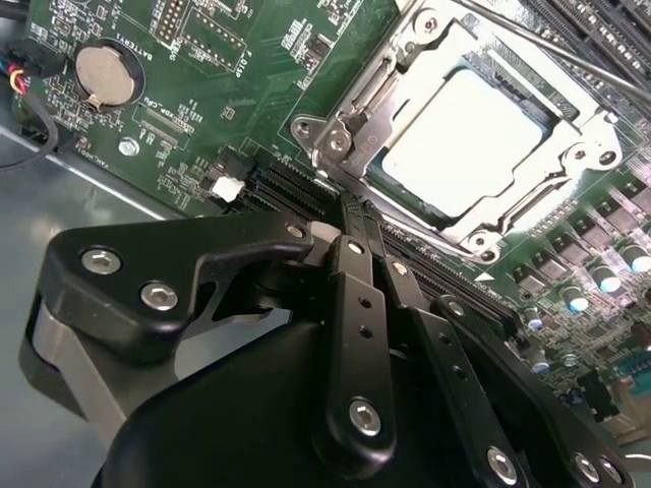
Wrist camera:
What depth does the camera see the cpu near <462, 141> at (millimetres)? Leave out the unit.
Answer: 136
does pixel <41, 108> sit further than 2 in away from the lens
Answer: Yes
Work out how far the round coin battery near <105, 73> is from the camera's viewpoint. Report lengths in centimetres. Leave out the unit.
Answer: 14
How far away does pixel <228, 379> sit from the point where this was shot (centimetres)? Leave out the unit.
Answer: 7
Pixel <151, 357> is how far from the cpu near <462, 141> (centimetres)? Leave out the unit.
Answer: 12
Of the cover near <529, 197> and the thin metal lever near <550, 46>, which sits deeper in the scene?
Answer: cover
